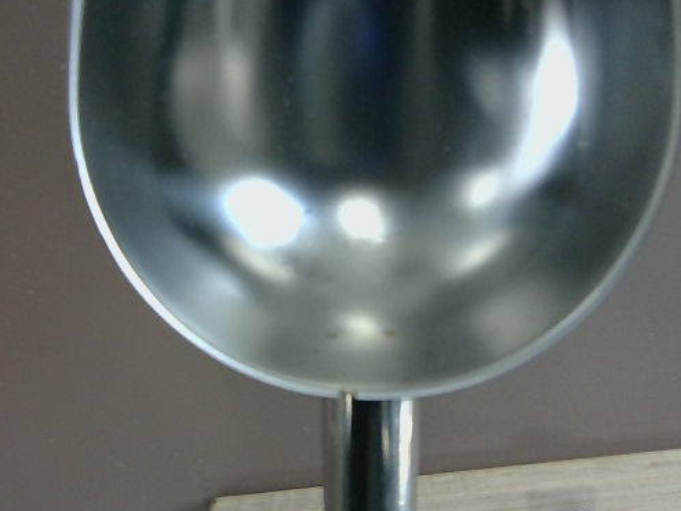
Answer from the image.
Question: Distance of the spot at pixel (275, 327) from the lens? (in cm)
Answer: 12.6 cm

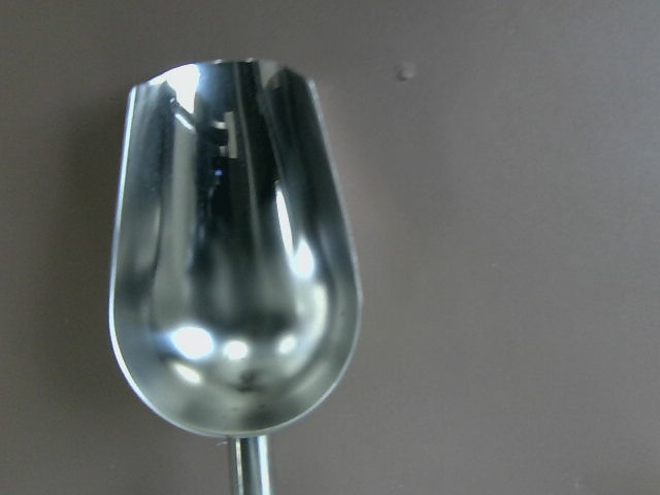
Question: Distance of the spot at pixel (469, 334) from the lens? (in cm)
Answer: 23.2 cm

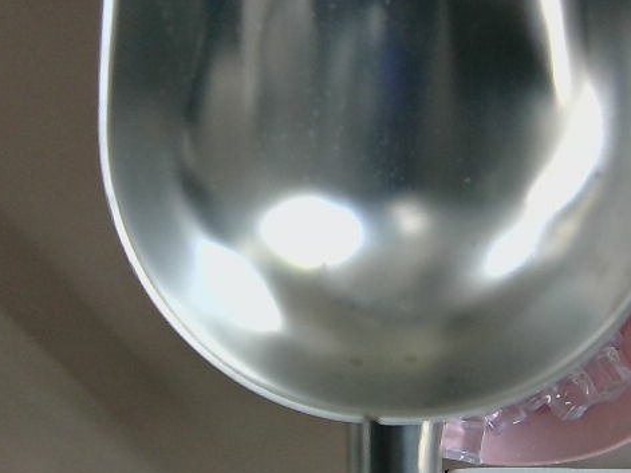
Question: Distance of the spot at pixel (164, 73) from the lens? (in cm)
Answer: 13.7 cm

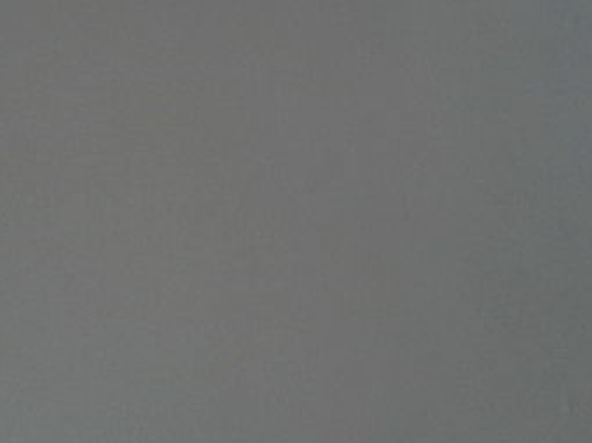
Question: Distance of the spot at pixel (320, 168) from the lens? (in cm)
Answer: 38.1 cm

